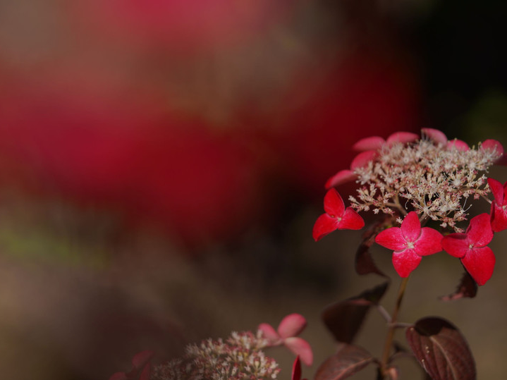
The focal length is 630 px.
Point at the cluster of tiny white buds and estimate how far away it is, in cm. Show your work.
Position in the image: (424, 181)
Endpoints: (357, 188), (485, 177)
Size in the image = sqrt((485 - 357)**2 + (188 - 177)**2) = 128 px
Physical size ~ 5.1 cm
Depth = focal length * physical size / size in the image = 630 * 5.1 / 128 = 25.1 cm
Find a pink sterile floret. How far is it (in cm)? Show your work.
Position in the image: (474, 248)
Endpoints: (470, 220), (479, 285)
Size in the image = sqrt((479 - 470)**2 + (285 - 220)**2) = 66 px
Physical size ~ 2.4 cm
Depth = focal length * physical size / size in the image = 630 * 2.4 / 66 = 22.9 cm
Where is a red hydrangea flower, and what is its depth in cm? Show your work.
Position in the image: (410, 244)
Endpoints: (383, 247), (438, 232)
Size in the image = sqrt((438 - 383)**2 + (247 - 232)**2) = 57 px
Physical size ~ 2.1 cm
Depth = focal length * physical size / size in the image = 630 * 2.1 / 57 = 23.2 cm
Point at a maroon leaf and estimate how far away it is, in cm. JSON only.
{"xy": [444, 362], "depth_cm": 26.2}
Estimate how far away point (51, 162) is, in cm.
30.6
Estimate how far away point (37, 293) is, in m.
0.28
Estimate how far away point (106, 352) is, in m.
0.28
